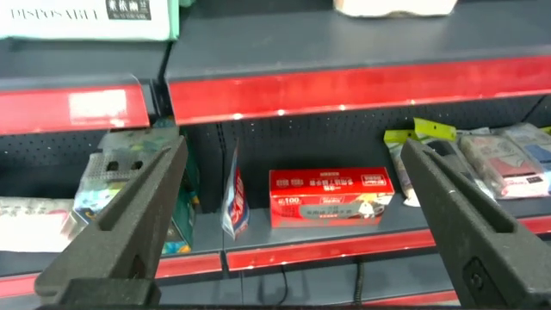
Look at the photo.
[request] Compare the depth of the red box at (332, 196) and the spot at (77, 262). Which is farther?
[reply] The red box at (332, 196)
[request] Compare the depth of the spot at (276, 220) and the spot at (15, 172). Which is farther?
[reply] The spot at (15, 172)
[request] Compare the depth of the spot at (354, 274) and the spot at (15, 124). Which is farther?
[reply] The spot at (354, 274)
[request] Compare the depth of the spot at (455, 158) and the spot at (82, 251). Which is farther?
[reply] The spot at (455, 158)
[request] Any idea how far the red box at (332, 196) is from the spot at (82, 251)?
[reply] Approx. 498 mm
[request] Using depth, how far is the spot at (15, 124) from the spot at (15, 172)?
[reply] Approx. 610 mm
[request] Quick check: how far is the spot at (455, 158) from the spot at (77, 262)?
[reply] Approx. 767 mm
